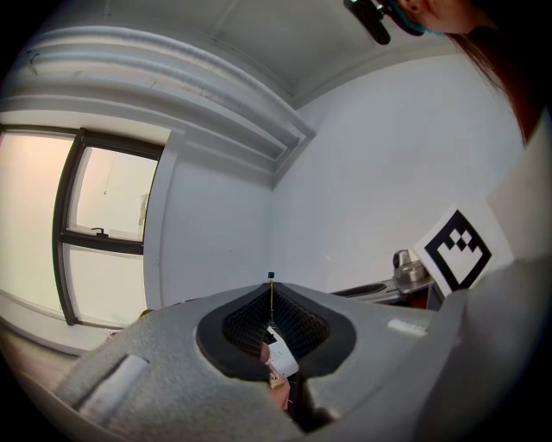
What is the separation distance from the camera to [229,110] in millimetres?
874

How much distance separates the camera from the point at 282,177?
1.29 meters

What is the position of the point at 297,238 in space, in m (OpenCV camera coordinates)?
(0.179, 0.158, 1.059)

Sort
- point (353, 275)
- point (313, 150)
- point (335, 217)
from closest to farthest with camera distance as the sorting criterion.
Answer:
1. point (353, 275)
2. point (335, 217)
3. point (313, 150)

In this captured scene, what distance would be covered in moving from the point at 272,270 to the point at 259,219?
0.51 meters

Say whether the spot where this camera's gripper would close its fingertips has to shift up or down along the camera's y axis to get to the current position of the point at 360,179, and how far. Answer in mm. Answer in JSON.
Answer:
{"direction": "up", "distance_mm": 318}

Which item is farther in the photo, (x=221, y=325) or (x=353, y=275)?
(x=353, y=275)

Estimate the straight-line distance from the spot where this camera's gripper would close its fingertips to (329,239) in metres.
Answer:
0.83

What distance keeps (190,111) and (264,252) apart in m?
1.46

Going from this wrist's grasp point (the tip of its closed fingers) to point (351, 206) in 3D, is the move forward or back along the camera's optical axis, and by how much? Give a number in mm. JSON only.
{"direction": "forward", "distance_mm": 663}

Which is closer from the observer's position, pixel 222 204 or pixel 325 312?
pixel 325 312

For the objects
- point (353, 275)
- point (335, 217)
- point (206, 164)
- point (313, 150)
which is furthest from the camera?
point (313, 150)

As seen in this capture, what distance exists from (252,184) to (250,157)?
11.12 inches

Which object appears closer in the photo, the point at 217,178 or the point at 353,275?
the point at 353,275

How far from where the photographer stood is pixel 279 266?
1.16 meters

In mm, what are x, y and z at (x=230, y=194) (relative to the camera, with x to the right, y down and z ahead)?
(-386, -217, 1081)

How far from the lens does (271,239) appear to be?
1286 millimetres

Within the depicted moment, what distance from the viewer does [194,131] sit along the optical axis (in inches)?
33.62

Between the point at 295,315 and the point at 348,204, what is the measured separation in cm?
87.1

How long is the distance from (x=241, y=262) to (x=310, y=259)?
597 mm

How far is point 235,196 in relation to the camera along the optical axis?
3.648ft

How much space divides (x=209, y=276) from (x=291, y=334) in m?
1.08

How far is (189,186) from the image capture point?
856 mm

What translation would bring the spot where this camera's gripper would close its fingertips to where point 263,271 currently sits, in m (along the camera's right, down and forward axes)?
(-0.129, 0.476, 1.161)

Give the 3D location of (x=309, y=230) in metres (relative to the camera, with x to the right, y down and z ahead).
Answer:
(0.261, 0.087, 0.984)

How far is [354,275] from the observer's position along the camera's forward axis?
68.9 centimetres

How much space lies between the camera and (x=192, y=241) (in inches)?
34.08
